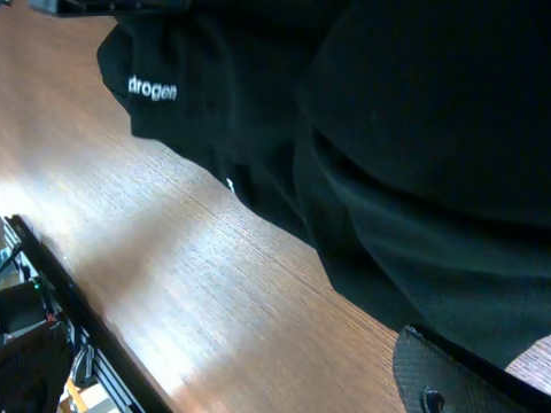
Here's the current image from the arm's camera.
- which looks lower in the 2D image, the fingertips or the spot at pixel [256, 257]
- The fingertips
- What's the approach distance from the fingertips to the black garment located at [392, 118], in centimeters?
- 7.9 centimeters
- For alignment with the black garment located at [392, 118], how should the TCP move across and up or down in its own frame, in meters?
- Right 0.064 meters, up 0.041 meters
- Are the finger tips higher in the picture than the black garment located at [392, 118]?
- No
